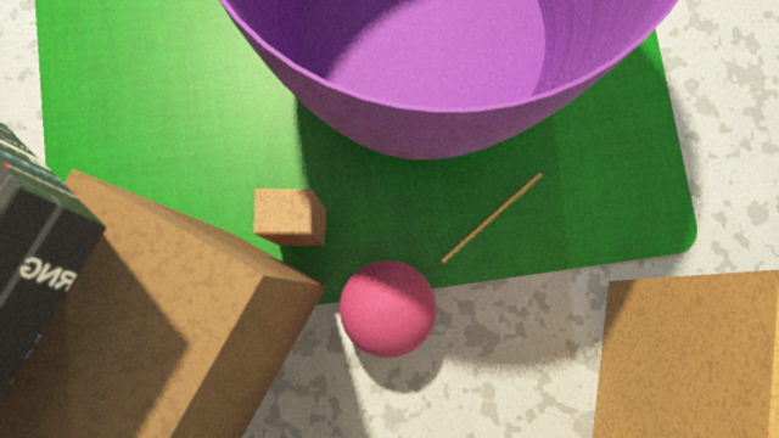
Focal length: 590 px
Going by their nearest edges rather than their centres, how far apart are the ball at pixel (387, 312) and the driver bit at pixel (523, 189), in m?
around 0.02 m
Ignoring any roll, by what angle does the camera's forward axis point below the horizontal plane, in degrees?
around 83 deg
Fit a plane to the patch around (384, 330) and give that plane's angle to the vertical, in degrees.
around 66 deg
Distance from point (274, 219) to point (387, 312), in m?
around 0.06 m
